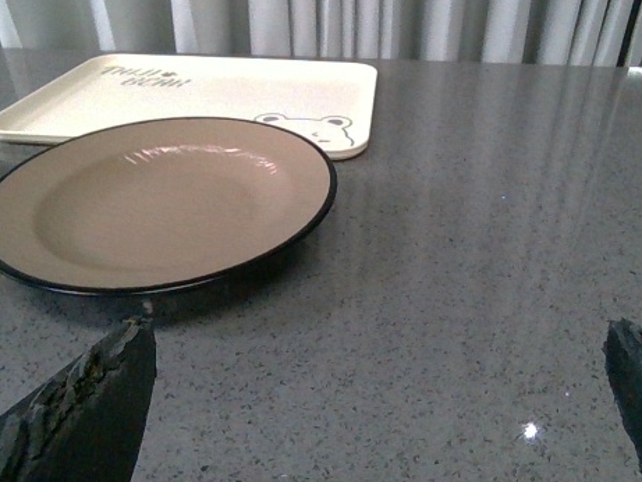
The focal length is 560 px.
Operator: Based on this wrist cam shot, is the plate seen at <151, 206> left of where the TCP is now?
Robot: Yes
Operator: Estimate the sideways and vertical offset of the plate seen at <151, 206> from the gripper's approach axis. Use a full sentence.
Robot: The in-plane displacement from the gripper axis to the plate seen at <151, 206> amounts to 13.1 centimetres left and 12.5 centimetres down.
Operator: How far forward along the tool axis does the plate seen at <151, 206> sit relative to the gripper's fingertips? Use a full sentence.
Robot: Projected onto the approach axis, the distance from the fingertips to the plate seen at <151, 206> comes to 26.4 centimetres.
